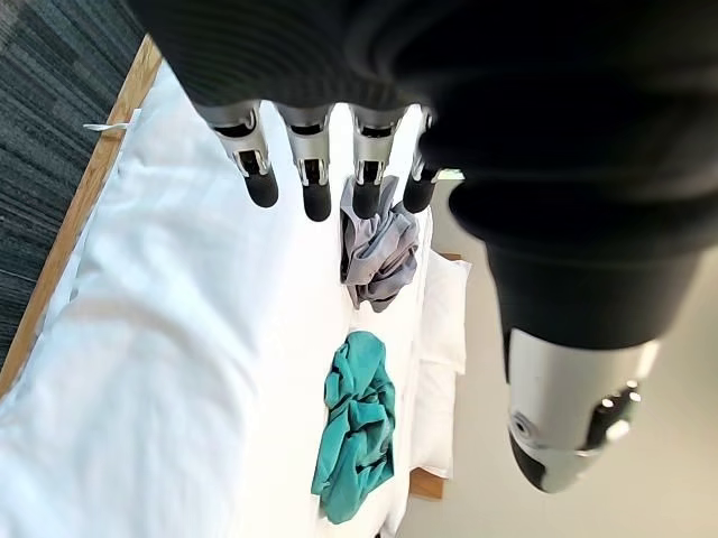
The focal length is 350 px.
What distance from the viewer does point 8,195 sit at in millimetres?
666

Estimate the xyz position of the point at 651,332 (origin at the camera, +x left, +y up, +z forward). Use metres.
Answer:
(-0.057, -0.009, 0.071)

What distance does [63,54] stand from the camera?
705 millimetres

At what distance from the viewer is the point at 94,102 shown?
76.9cm

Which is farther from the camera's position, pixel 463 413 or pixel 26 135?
pixel 463 413

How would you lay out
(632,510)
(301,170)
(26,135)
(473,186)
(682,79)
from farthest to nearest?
1. (632,510)
2. (26,135)
3. (301,170)
4. (473,186)
5. (682,79)

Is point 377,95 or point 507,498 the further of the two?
point 507,498

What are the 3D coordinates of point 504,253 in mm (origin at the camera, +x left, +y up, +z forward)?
(-27, 7, 68)

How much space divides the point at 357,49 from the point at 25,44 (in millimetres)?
970

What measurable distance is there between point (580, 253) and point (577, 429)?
0.200ft

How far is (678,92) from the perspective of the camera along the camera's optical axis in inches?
1.67

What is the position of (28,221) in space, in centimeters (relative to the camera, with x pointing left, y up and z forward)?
(68.0, 13.7, 70.4)

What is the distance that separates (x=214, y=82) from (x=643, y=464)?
53.69 inches

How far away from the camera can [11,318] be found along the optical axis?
2.296ft

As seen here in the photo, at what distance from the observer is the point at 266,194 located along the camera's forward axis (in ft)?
0.550

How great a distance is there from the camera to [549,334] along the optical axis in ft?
0.255

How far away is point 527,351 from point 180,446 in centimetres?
28.0

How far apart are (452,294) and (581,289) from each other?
1008 millimetres

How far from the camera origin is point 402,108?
0.273 feet

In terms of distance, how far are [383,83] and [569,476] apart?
131mm

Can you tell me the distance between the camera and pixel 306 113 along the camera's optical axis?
112mm

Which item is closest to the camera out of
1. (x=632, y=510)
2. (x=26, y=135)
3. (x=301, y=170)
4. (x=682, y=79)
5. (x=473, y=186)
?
(x=682, y=79)

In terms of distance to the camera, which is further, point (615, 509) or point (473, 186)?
point (615, 509)
